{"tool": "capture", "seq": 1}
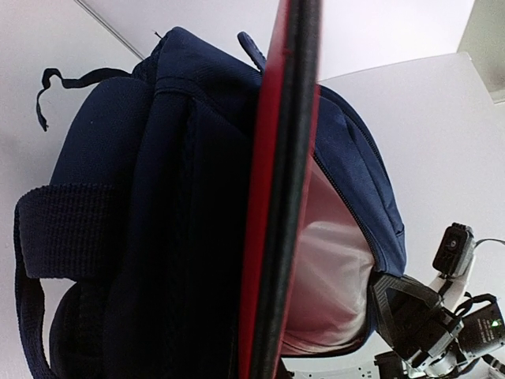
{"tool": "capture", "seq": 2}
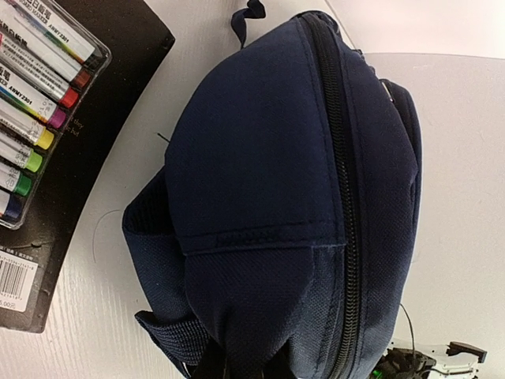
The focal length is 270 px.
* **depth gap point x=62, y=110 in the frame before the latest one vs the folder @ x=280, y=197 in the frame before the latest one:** 25.6 cm
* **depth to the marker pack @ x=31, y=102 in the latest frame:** 9.3 cm
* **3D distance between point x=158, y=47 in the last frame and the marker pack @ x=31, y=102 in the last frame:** 10.0 cm
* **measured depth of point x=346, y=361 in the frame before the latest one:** 51.6 cm
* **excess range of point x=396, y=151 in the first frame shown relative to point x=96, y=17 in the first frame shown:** 26.8 cm
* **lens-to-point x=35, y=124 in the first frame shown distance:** 25.7 cm
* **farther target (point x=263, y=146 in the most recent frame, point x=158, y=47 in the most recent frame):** Point x=158, y=47 in the most recent frame
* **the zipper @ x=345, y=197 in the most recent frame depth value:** 9.1 cm
